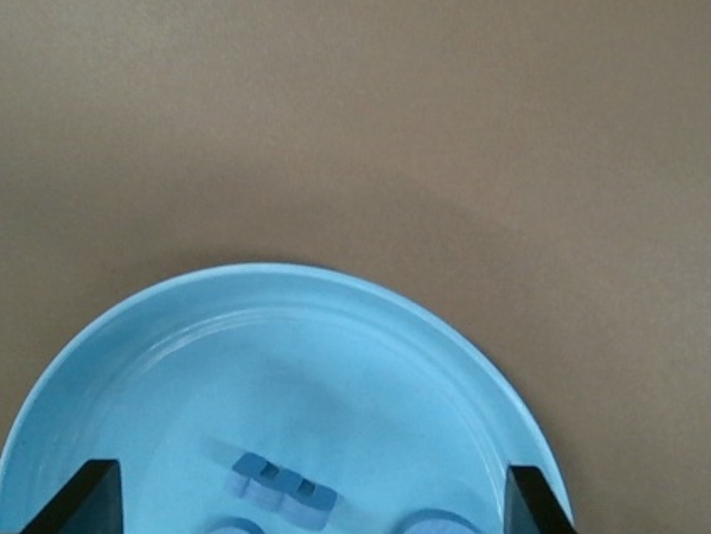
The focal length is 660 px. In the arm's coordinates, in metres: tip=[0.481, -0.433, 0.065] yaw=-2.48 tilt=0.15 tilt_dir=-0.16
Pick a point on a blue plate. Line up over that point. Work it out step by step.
Blue plate: pixel (310, 369)
Spot straight below the gripper: (346, 429)
Error right in the image ≈ -0.013 m
Error up in the image ≈ 0.021 m
Image right, in the arm's axes = (cos(yaw), sin(yaw)) = (cos(-2.48), sin(-2.48)) = (-0.789, -0.614)
Image up, in the arm's axes = (-sin(yaw), cos(yaw)) = (0.614, -0.789)
Move = error right × image right + error up × image up = -0.013 × (-0.789, -0.614) + 0.021 × (0.614, -0.789) = (0.023, -0.009) m
Target = tip + move = (0.481, -0.433) + (0.023, -0.009) = (0.504, -0.442) m
Length of the move = √(0.023² + (-0.009)²) = 0.025 m
Lined up before the move (within 0.02 m)? 0.025 ≥ 0.02, so no
